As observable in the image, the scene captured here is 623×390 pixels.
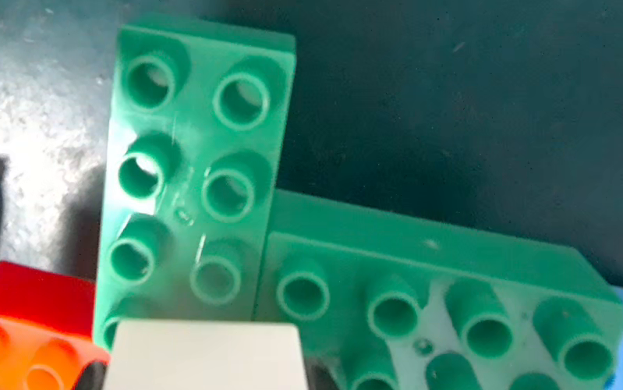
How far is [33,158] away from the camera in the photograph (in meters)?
0.136

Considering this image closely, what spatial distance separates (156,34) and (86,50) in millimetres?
58

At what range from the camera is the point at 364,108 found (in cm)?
14.2

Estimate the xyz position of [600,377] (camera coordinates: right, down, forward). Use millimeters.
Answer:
(50, 29, 118)

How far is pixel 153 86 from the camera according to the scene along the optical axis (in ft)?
0.288

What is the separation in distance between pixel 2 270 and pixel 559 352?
121 mm

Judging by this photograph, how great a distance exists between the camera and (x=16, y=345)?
0.371 ft

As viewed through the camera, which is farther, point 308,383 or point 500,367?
point 500,367

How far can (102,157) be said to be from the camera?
138mm

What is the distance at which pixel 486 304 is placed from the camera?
0.369 ft

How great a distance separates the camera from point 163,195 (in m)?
0.094

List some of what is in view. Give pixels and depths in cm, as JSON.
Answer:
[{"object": "white brick", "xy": [208, 366], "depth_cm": 8.3}]

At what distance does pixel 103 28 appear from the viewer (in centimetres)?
12.8

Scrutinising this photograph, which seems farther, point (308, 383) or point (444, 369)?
point (444, 369)

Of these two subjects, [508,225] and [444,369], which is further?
[508,225]

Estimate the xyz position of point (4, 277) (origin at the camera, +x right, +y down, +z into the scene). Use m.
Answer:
(-0.076, 0.020, 0.121)

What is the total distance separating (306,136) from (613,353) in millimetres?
72

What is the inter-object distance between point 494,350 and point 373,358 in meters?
0.023
